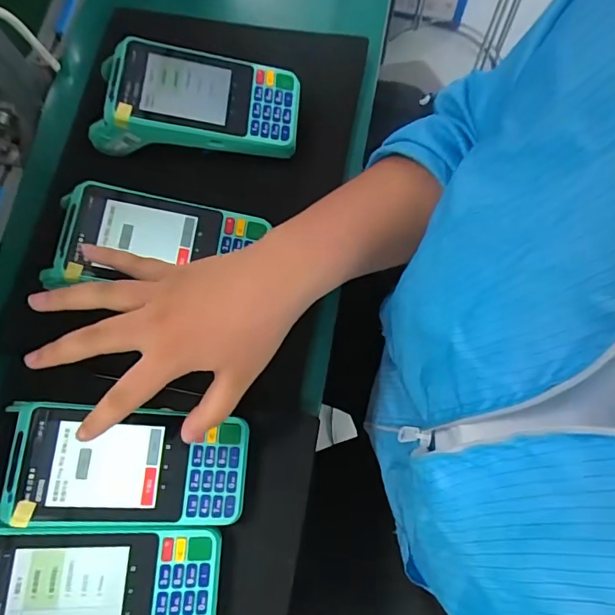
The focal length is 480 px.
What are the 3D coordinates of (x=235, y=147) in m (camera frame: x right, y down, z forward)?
(-0.060, -0.133, 0.398)

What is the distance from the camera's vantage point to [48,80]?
1.470 feet

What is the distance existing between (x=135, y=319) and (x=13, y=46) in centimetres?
28.8

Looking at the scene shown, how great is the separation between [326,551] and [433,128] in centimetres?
48.9

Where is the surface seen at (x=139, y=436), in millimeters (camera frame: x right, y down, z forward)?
(-113, 87, 323)

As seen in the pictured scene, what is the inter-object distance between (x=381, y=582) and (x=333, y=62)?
0.565 metres

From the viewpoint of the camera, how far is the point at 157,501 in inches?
12.48

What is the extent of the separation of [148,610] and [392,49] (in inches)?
67.11

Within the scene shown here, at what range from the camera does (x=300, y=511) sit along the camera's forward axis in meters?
0.349

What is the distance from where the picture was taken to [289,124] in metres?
0.399

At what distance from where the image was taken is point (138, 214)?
358 millimetres

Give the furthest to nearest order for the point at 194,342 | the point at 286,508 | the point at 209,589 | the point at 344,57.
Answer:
the point at 344,57 → the point at 286,508 → the point at 209,589 → the point at 194,342

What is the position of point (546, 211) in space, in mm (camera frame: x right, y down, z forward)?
(107, -43, 215)

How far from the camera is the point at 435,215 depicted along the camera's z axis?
0.905ft

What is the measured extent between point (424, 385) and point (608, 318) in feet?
0.401

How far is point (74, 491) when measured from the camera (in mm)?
304

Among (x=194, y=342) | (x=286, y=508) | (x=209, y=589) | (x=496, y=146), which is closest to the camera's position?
(x=496, y=146)

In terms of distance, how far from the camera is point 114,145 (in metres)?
0.403

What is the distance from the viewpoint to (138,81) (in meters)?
0.374

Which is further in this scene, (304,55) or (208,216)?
(304,55)

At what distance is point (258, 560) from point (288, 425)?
0.311ft

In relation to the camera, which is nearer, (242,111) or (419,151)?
(419,151)

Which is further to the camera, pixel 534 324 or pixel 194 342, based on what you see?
pixel 194 342
